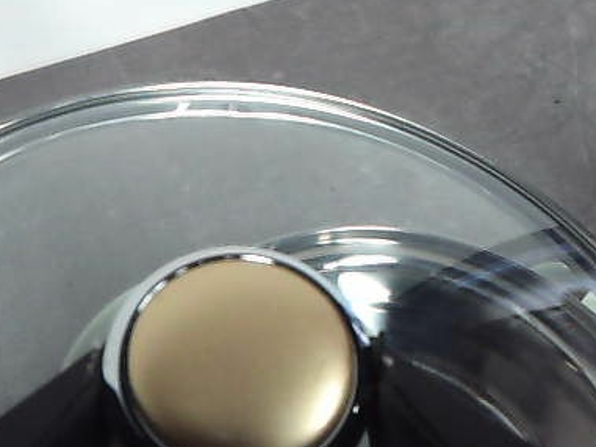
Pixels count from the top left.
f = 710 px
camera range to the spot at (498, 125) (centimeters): 66.1
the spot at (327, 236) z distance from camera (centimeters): 19.0
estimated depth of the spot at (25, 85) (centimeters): 71.1
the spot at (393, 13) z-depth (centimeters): 80.3
